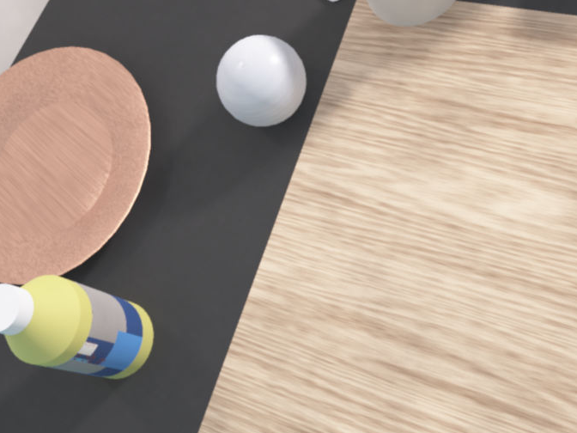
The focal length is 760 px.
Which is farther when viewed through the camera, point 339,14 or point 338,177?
point 339,14

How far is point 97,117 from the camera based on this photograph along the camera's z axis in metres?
0.655

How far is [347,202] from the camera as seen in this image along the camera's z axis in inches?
21.77

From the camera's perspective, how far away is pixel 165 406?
55.6 centimetres

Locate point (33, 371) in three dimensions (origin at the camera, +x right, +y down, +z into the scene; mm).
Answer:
(-204, 124, 606)

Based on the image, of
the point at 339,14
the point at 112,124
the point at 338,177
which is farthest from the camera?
the point at 112,124

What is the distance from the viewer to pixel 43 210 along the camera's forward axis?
0.646m

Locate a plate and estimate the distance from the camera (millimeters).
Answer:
(45,165), 659 millimeters

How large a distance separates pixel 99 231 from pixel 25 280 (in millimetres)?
73

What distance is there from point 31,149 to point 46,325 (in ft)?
0.788

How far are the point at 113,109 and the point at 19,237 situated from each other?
0.135m

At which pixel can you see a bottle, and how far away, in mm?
(69,326), 489 mm

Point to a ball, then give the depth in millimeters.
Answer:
[261, 81], 537 millimeters

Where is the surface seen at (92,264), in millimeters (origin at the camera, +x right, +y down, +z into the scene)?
(-159, 39, 617)

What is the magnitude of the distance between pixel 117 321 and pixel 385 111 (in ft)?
0.808

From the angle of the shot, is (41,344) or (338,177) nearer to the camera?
(41,344)

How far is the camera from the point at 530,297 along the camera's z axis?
0.488 metres

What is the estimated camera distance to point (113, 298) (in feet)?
1.810

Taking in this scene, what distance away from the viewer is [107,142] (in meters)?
0.643

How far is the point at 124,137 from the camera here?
63.1 centimetres
